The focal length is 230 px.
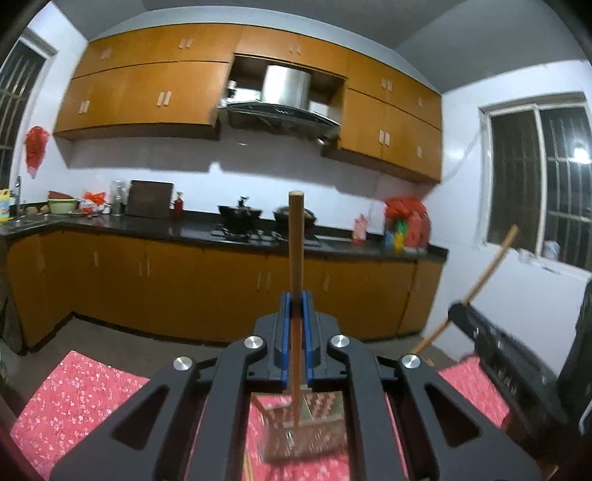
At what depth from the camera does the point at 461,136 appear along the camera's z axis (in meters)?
1.56

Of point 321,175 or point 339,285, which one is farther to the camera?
point 321,175

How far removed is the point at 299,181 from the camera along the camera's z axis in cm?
191.6

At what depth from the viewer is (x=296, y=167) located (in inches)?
74.48

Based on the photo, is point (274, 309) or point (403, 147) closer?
point (274, 309)

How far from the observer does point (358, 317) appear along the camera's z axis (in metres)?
1.61

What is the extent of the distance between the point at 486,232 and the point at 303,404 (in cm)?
195.8

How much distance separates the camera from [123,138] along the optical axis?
147.0 centimetres

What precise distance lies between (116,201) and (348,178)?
206.2 centimetres

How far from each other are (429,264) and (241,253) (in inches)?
58.83

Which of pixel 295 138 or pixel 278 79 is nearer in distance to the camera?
pixel 278 79

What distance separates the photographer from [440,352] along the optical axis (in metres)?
1.56

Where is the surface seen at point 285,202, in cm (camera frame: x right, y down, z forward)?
(-8.6, -32.3, 190.9)

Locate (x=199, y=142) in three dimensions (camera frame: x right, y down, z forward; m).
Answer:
(-0.799, -0.810, 1.668)

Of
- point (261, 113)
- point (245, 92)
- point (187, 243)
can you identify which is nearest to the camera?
point (187, 243)

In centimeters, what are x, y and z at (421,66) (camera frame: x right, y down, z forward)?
(121.5, -168.1, 148.6)

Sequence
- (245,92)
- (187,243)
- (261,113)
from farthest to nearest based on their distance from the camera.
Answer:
1. (245,92)
2. (261,113)
3. (187,243)

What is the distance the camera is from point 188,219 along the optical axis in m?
1.73

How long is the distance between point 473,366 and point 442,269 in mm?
1465

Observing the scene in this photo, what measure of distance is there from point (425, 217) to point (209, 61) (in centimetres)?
225.6

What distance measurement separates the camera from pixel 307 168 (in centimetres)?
191.3

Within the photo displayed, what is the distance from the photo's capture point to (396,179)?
214.1 cm

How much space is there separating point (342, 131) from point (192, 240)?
50.31 inches
